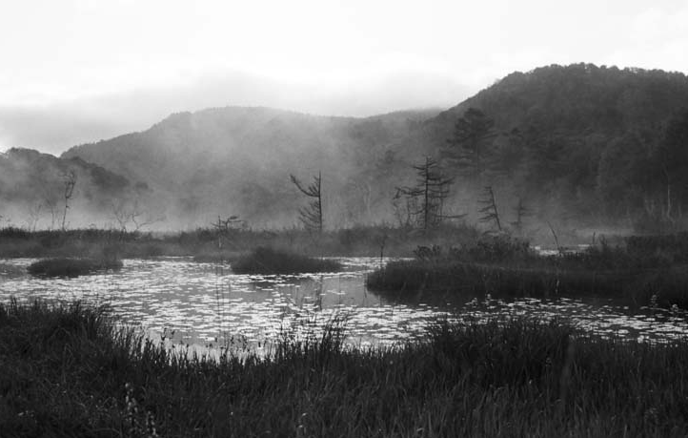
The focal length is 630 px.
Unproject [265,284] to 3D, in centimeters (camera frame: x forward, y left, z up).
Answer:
(1840, 228, -191)

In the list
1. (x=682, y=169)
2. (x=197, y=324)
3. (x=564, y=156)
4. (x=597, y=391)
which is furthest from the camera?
(x=564, y=156)

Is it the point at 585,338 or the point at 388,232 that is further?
the point at 388,232

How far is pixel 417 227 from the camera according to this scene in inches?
1495

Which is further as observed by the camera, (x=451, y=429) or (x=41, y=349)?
(x=41, y=349)

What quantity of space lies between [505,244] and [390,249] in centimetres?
1017

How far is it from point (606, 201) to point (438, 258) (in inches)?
1505

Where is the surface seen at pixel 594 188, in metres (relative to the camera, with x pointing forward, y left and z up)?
(60.65, -23.90, 2.92)

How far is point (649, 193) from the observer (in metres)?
51.1

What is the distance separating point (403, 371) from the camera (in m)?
5.88

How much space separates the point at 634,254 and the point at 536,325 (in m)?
15.0

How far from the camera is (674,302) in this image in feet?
44.2

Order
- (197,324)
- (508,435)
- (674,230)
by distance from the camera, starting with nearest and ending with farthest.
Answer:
(508,435) < (197,324) < (674,230)

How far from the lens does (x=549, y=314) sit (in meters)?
12.1

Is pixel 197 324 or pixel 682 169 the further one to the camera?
pixel 682 169

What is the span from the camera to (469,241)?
92.0ft

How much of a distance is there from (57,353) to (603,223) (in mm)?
51039

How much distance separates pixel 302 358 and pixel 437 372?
1.34m

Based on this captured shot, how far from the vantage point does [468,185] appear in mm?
70612

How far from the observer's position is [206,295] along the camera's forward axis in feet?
51.6

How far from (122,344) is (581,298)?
11.9m

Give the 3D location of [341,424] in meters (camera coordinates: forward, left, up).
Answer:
(4.08, 0.02, -1.31)

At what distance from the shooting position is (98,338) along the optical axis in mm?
7334
